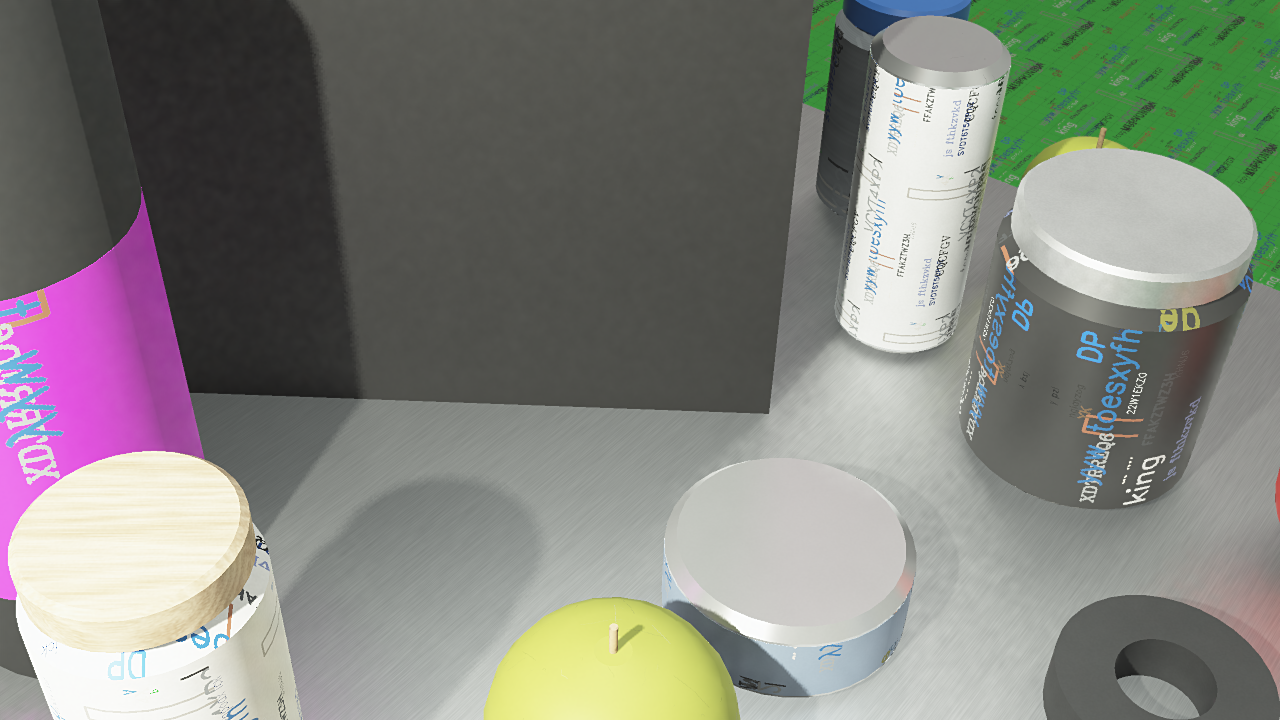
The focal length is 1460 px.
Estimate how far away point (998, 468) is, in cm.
55.5
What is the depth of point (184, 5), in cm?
48.2
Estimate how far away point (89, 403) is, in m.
0.419
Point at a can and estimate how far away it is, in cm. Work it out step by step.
Position in the image: (919, 180)
Endpoints: (881, 350), (948, 17)
Size in pixels = sqrt((948 - 881)^2 + (350 - 17)^2) = 340 px
True size ≈ 13.9 cm
Distance = focal length * true size / size in pixels = 1460 * 13.9 / 340 = 59.7 cm
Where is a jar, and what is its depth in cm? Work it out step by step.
Position in the image: (1106, 326)
Endpoints: (1038, 497), (1162, 156)
Size in pixels = sqrt((1162 - 1038)^2 + (497 - 156)^2) = 363 px
True size ≈ 13.3 cm
Distance = focal length * true size / size in pixels = 1460 * 13.3 / 363 = 53.5 cm
